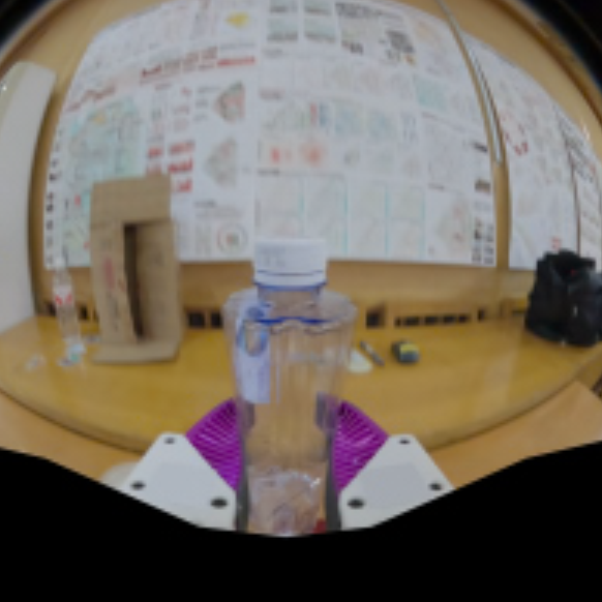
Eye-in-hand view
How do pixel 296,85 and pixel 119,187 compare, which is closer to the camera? Pixel 119,187 is the nearer one.
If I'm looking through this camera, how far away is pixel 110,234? Around 48.5 centimeters.
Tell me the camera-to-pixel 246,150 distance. I'd estimate 65.3 centimeters.
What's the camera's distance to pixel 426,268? Pixel 426,268 sits about 78.5 centimeters away.
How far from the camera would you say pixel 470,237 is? I'd say 75.9 centimeters.
